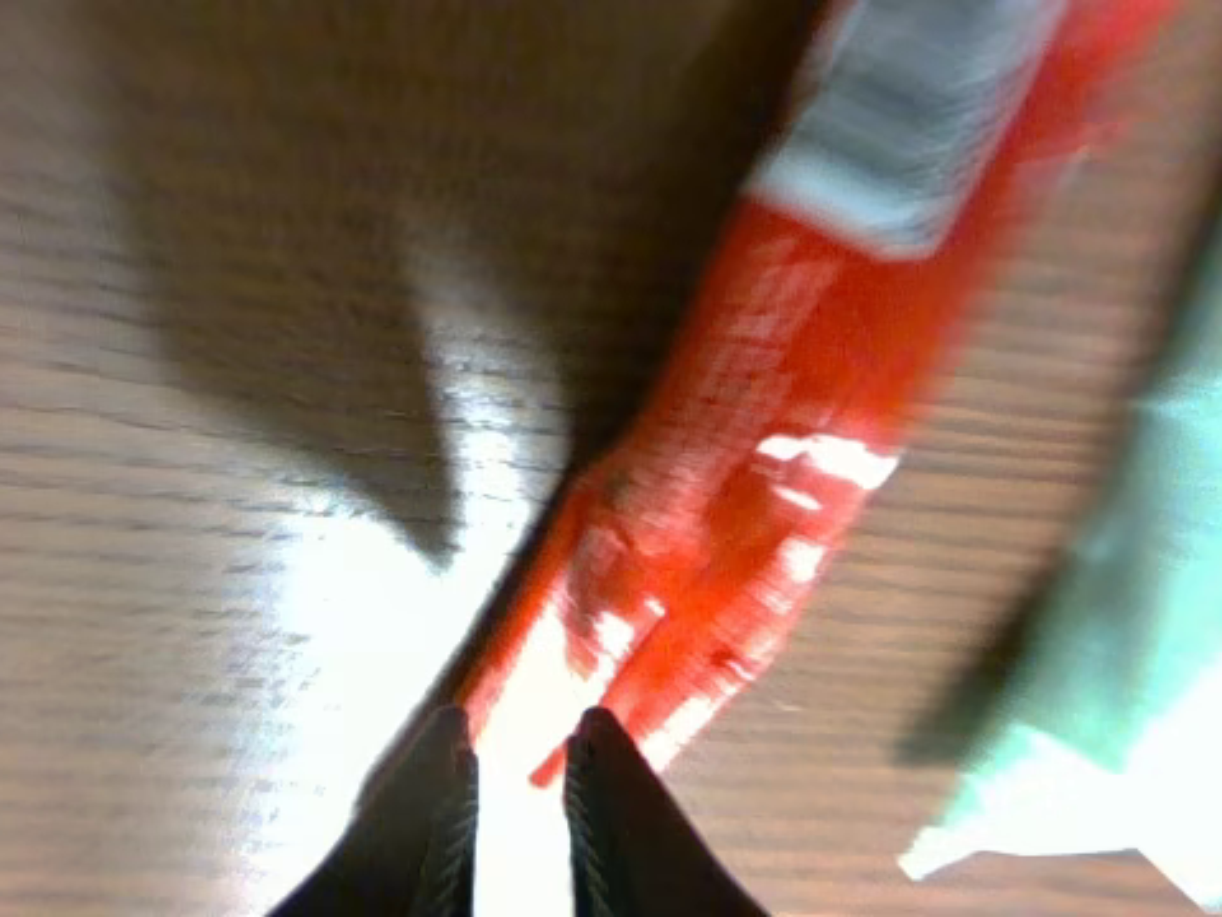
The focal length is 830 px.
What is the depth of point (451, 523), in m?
0.104
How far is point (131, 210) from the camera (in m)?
0.080
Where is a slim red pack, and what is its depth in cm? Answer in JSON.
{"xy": [940, 128], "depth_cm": 7.3}
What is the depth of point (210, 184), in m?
0.080
